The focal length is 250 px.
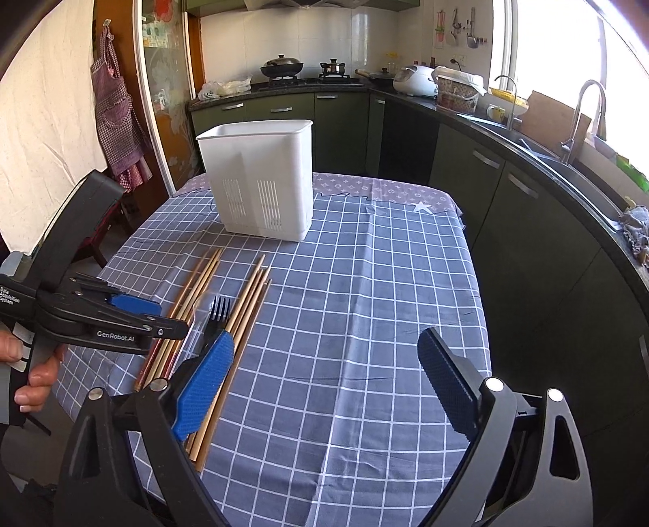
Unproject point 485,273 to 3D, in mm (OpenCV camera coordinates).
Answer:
(593, 21, 768)

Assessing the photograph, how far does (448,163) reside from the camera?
877 millimetres

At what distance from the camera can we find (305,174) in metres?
0.29

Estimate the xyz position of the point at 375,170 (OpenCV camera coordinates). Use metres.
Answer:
(0.392, -0.723, 1.736)

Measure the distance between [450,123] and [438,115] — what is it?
0.09 m

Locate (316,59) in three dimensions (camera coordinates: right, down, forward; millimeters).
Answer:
(-53, -1787, 1598)

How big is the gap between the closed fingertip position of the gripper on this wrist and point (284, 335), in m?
0.13

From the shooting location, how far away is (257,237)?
1.185 feet

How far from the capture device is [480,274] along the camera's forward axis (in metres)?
0.80

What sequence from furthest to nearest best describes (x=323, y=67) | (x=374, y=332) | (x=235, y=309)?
1. (x=323, y=67)
2. (x=235, y=309)
3. (x=374, y=332)

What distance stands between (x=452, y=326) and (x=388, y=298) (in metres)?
0.08

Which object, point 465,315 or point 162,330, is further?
point 465,315

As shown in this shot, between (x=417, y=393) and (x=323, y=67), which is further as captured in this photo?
(x=323, y=67)

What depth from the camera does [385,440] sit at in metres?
0.17

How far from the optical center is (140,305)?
18.8cm

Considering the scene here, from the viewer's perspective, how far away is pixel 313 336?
249 mm

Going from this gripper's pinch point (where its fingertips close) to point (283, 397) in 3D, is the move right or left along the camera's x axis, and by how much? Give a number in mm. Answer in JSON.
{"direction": "left", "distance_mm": 36}

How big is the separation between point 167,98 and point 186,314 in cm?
150.9

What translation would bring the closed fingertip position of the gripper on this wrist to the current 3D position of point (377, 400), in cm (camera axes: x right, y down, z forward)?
(4.9, 8.3, 7.0)

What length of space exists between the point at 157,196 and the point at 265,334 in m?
1.40

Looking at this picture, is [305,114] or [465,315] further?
[305,114]

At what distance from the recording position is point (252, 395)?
20.4 cm

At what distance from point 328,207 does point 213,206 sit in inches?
8.53

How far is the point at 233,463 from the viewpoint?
156mm

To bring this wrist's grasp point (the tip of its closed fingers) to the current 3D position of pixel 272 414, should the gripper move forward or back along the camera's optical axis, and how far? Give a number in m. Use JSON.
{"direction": "forward", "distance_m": 0.062}

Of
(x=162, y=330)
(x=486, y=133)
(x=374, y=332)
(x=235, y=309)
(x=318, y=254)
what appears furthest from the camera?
(x=486, y=133)

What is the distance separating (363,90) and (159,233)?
170.3 cm
